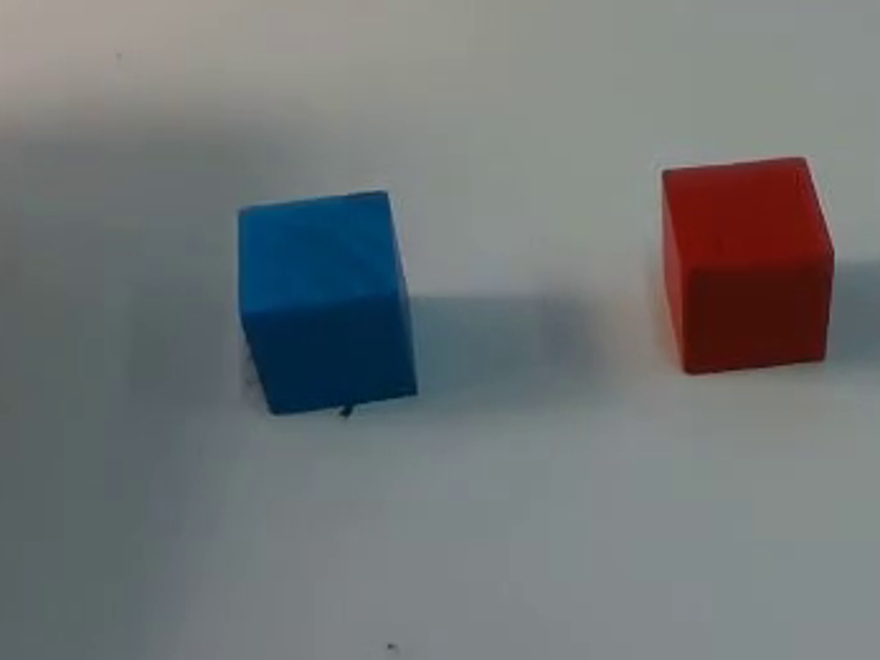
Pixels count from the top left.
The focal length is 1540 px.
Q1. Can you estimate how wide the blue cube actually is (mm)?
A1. ~51 millimetres

